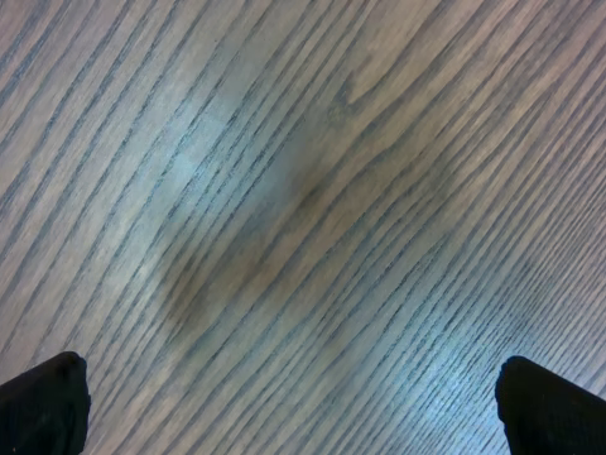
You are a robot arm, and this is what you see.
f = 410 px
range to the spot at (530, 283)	17.7 centimeters
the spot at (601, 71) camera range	16.7 centimeters
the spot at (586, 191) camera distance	17.3 centimeters
